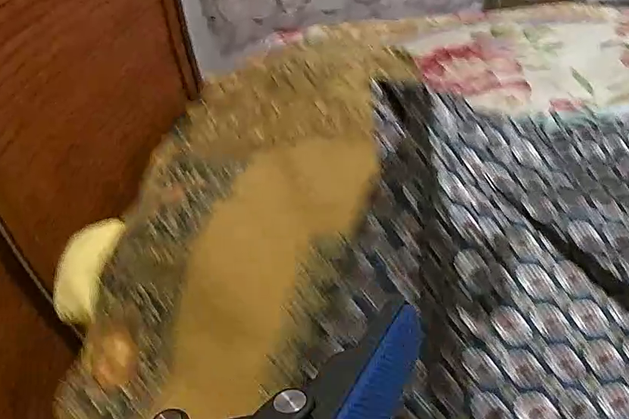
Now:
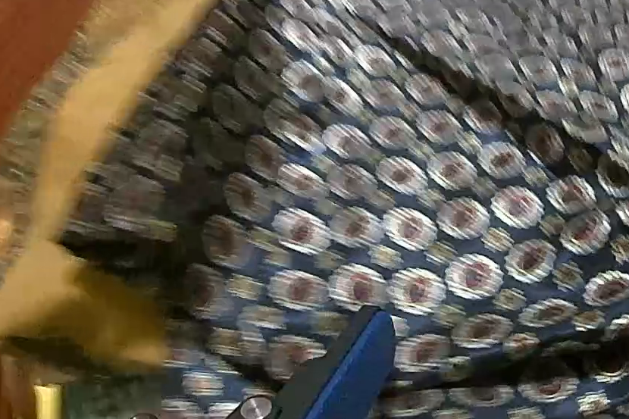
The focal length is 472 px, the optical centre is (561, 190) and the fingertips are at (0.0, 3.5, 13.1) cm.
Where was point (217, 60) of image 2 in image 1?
[396, 250]
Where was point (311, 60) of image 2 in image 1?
[476, 248]
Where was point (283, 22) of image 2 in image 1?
[448, 209]
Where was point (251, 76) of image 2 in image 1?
[428, 265]
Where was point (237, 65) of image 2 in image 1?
[415, 254]
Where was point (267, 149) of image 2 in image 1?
[450, 336]
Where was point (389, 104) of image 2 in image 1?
[542, 291]
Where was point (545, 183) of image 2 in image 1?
out of view
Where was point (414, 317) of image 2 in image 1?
out of view
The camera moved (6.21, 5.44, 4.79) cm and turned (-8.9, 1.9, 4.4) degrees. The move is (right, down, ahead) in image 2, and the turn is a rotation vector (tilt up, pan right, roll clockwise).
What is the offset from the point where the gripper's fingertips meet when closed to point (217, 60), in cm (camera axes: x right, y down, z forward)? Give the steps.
Match in image 1: (396, 250)
Lens distortion: too large to triangulate
Estimated depth ≈ 15.1 cm
Right of the camera ≈ -14.2 cm
Down from the camera ≈ -5.4 cm
Offset = (right, down, depth) - fingertips = (-14.2, -5.4, 15.1) - (0.0, 3.5, 13.1) = (-14.2, -8.9, 2.0) cm
Between the fingers? no
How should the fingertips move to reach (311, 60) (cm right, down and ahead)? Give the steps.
Match in image 1: (476, 248)
Lens distortion: too large to triangulate
Estimated depth ≈ 18.7 cm
Right of the camera ≈ -11.4 cm
Down from the camera ≈ -5.9 cm
Offset = (right, down, depth) - fingertips = (-11.4, -5.9, 18.7) - (0.0, 3.5, 13.1) = (-11.4, -9.4, 5.6) cm
Between the fingers? no
